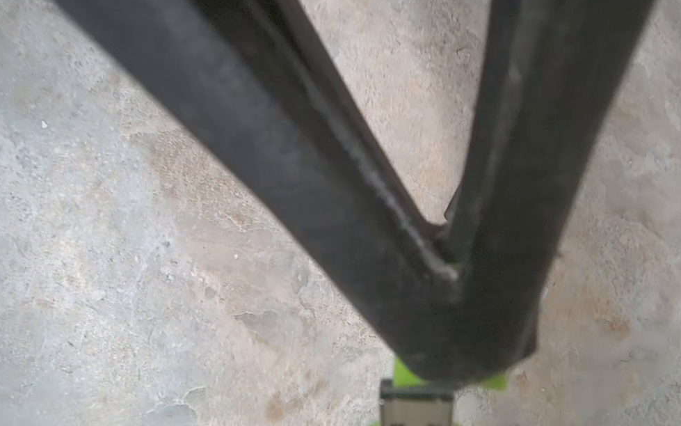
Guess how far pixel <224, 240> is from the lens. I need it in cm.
It's 23.3 centimeters away.
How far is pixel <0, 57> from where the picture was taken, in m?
Looks like 0.239 meters.
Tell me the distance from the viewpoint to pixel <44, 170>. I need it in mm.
About 233 millimeters.
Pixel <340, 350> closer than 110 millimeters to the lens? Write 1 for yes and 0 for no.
0
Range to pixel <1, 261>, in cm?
Approximately 22.8 centimeters.
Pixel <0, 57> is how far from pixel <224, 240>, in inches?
Looks like 4.9 inches.
